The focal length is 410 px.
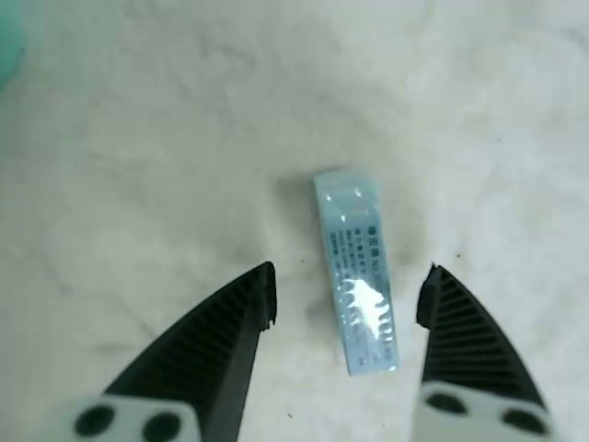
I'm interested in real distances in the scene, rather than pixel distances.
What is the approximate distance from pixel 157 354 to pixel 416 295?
3.26 inches

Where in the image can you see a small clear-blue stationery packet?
(359, 276)

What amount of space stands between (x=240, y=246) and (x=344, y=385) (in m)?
0.064

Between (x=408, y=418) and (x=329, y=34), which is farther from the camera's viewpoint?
(x=408, y=418)

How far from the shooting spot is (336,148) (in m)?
0.121

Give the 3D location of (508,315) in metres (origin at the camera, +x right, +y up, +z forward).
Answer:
(0.068, -0.031, 0.138)

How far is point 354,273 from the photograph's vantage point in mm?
120

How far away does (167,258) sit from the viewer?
5.25 inches

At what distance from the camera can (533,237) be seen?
0.129 meters

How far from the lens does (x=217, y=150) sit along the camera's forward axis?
12.1cm

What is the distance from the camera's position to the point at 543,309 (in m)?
0.137

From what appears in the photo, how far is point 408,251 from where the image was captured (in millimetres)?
131

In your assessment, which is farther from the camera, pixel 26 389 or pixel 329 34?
pixel 26 389

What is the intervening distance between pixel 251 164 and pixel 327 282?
0.148ft

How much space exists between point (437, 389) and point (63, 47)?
126 mm

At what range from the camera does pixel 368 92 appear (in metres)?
0.116

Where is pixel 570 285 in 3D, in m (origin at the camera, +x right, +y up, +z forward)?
(0.086, -0.021, 0.134)
